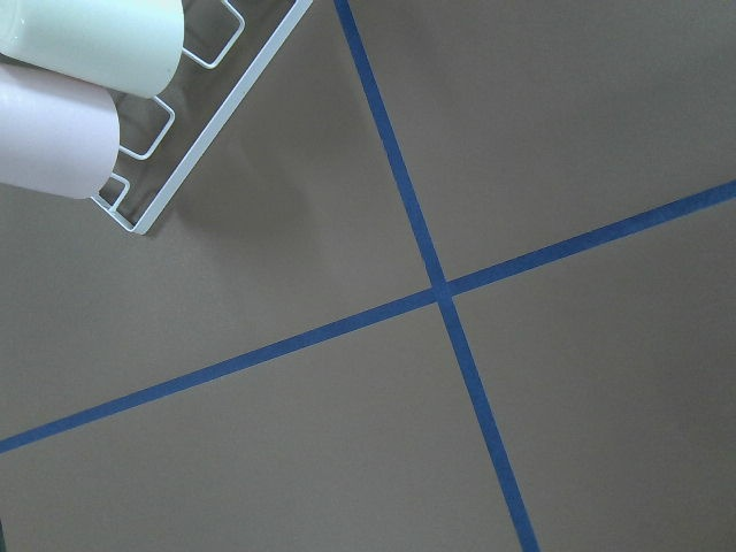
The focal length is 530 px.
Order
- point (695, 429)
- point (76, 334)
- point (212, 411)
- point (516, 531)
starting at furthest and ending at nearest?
point (76, 334)
point (212, 411)
point (516, 531)
point (695, 429)

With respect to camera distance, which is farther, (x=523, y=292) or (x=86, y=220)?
(x=86, y=220)

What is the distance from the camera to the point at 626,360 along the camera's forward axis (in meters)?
0.318

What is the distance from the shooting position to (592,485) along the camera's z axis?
0.317 meters

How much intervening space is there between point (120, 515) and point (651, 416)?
377mm

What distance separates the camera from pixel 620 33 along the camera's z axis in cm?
33.4

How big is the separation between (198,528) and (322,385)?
0.461 ft

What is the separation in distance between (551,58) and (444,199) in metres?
0.113

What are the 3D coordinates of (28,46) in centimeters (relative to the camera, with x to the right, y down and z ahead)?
(-17.6, -12.0, 27.4)

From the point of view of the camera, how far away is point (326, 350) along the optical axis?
0.369m

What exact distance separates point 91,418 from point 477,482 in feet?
0.972

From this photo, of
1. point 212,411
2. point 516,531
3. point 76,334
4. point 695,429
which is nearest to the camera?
point 695,429

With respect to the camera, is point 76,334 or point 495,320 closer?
point 495,320

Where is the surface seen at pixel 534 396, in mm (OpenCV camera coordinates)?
(102, 72, 330)

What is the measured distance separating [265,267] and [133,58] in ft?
0.508

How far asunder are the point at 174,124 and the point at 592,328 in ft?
1.100

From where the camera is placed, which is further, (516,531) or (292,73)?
(292,73)

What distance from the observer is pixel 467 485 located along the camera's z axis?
0.337 meters

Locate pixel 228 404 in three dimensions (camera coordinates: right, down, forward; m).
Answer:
(-0.101, 0.090, 0.386)

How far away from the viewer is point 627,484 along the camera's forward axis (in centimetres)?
31.2

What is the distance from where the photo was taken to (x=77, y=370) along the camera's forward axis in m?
0.423

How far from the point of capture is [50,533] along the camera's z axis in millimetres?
418

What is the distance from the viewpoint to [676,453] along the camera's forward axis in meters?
0.307
